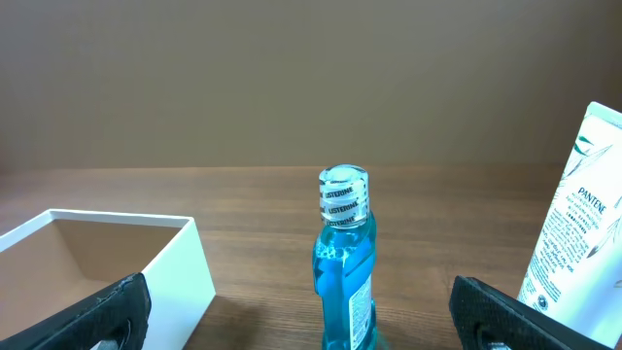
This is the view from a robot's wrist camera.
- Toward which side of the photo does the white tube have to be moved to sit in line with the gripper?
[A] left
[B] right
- A
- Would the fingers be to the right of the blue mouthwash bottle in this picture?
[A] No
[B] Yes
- A
